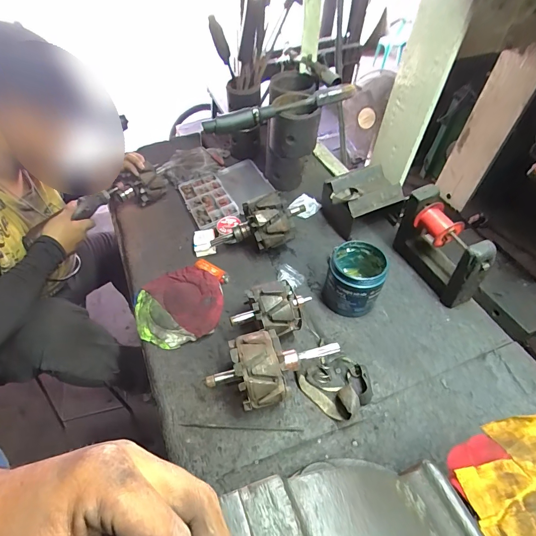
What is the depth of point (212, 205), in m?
0.79
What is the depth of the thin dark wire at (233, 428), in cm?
50.0
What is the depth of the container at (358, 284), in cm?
59.5
